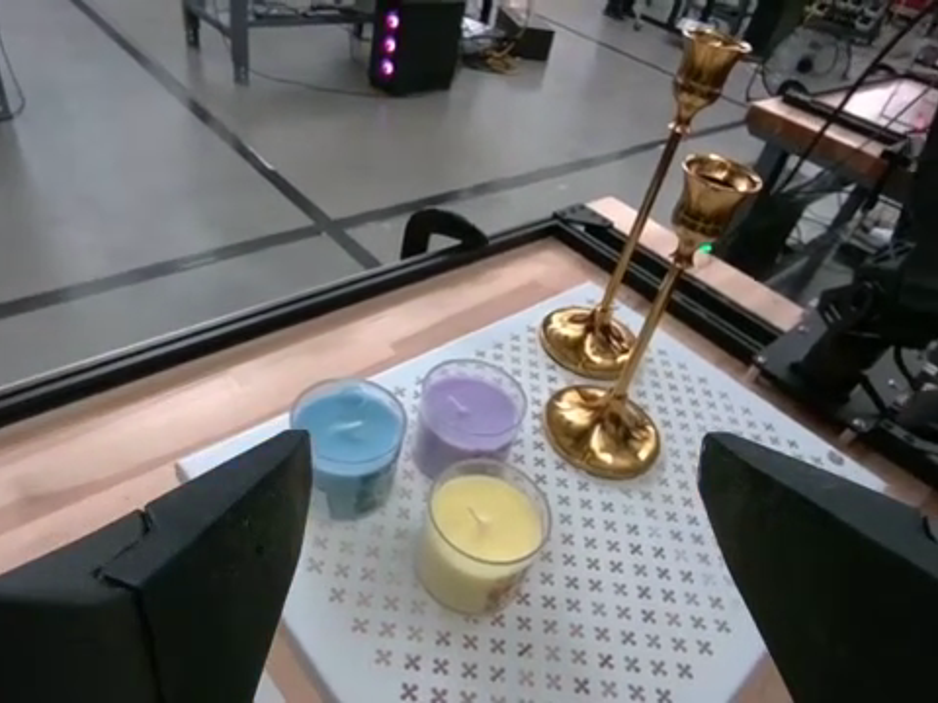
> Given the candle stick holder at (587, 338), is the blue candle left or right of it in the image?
Left.
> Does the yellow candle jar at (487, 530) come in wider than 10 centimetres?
No.
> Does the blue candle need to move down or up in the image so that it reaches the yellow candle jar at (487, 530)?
Down.
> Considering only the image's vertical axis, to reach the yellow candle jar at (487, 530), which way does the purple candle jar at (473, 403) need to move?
Down.
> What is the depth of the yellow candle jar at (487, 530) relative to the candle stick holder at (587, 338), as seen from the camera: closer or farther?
Closer.
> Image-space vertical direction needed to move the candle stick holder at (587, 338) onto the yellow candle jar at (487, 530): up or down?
Down.
